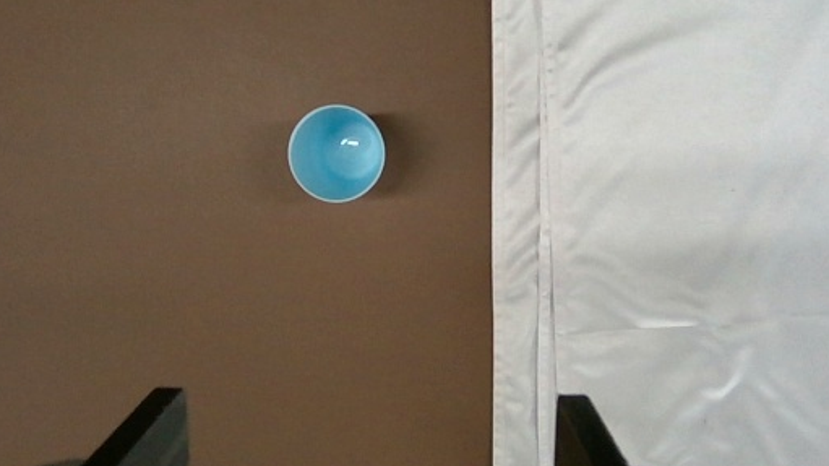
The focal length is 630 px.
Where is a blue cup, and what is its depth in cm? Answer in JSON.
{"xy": [336, 146], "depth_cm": 57.4}
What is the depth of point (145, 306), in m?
0.598
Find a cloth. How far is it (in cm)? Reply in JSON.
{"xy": [711, 69], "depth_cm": 54.6}
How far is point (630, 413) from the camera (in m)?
0.575
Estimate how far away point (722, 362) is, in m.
0.566
